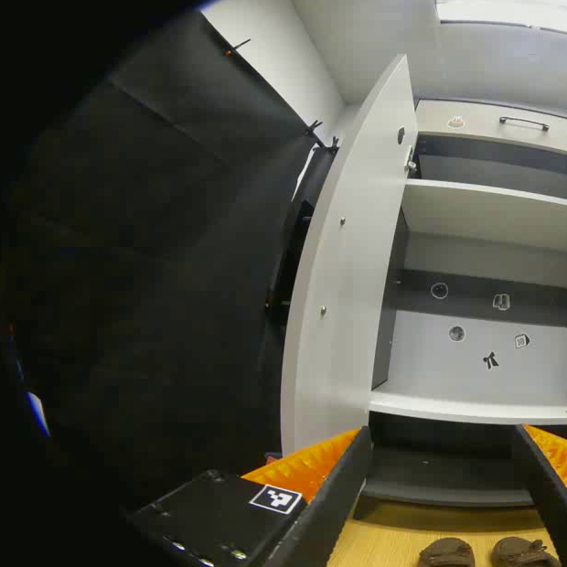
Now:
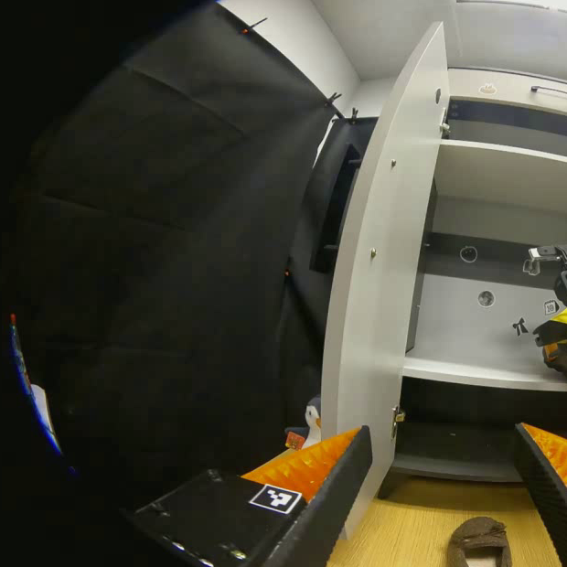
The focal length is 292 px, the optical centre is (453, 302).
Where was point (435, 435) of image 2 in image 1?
[407, 463]
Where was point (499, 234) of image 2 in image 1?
[470, 270]
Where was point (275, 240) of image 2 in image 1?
[256, 271]
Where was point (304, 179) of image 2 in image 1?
[283, 211]
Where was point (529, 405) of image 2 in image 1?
[498, 437]
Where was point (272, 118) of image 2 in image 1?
[254, 148]
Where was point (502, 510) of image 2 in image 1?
[468, 532]
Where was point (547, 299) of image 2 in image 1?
[517, 333]
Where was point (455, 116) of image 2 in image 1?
[425, 152]
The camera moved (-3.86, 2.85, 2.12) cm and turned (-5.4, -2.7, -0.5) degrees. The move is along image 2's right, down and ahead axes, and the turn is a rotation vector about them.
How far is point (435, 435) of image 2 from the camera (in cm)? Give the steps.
Match in image 1: (407, 463)
Lens distortion: too large to triangulate
Depth by eye ≈ 55.7 cm
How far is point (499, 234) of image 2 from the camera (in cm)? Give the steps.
Match in image 1: (470, 270)
Lens distortion: too large to triangulate
Depth by eye ≈ 71.6 cm
